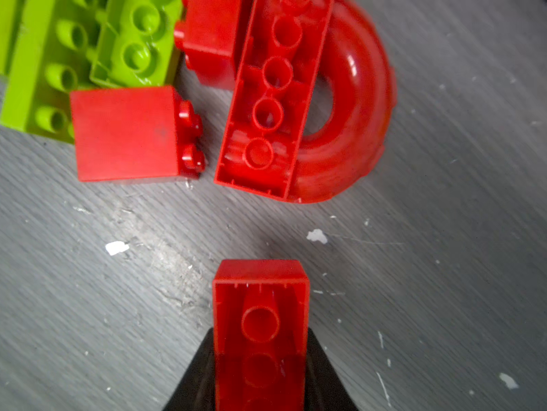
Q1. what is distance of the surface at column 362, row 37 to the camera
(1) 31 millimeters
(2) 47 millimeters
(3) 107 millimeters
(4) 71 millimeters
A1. 3

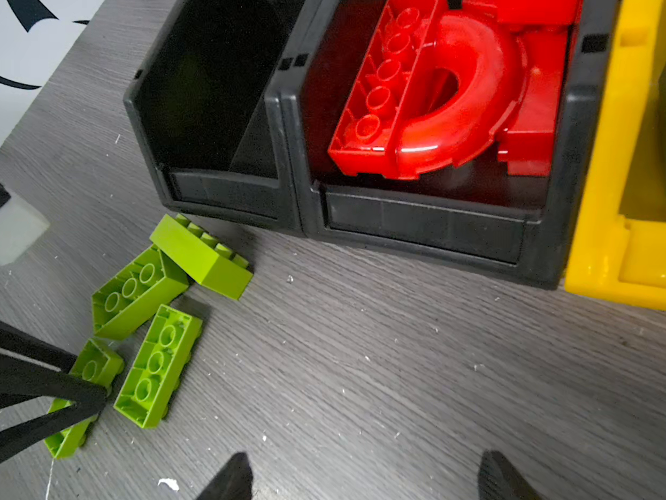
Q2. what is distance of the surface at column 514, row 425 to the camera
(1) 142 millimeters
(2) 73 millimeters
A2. 1

